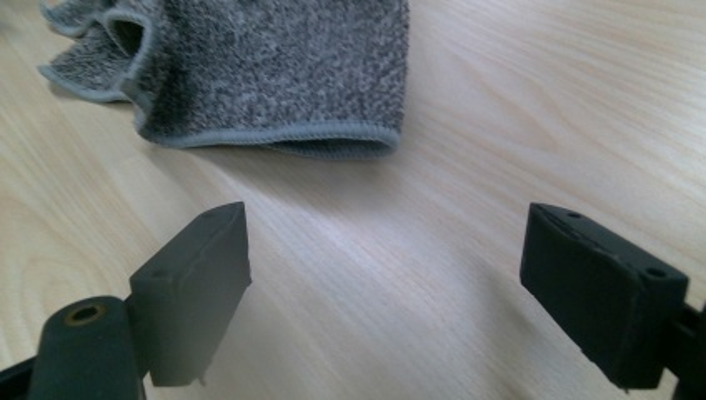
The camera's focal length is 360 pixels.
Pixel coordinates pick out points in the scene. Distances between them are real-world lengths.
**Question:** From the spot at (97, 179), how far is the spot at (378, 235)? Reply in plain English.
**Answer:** In the real scene, the spot at (97, 179) and the spot at (378, 235) are separated by 11.8 centimetres, point to point.

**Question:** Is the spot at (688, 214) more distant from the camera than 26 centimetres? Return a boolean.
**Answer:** false

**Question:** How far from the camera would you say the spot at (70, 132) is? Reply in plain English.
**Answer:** The estimated depth of the spot at (70, 132) from the camera is 16.2 centimetres.

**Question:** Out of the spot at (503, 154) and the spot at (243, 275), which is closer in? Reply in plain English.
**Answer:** Of the spot at (503, 154) and the spot at (243, 275), the lower depth value goes to the spot at (243, 275).

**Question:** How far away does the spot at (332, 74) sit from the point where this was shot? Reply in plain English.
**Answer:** The distance between the lens and the spot at (332, 74) is 12.6 centimetres.

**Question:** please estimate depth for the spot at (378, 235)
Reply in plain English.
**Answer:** The estimated depth of the spot at (378, 235) from the camera is 12.7 centimetres.

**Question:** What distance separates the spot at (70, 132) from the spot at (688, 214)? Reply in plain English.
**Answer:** The spot at (688, 214) lies at a distance from the spot at (70, 132) of about 24.9 centimetres.

